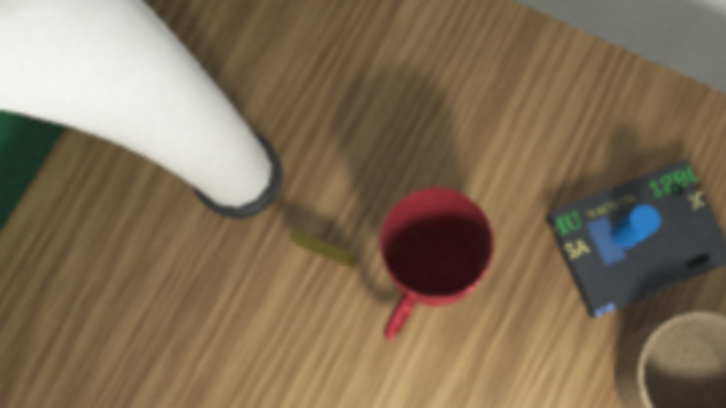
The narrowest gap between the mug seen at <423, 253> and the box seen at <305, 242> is 3.5 cm.
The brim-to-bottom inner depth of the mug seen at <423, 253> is 10.8 cm.
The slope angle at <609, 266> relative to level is 0 degrees.
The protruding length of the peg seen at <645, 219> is 5.9 cm.
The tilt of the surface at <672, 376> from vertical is 90 degrees.
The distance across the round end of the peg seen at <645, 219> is 2.5 cm.
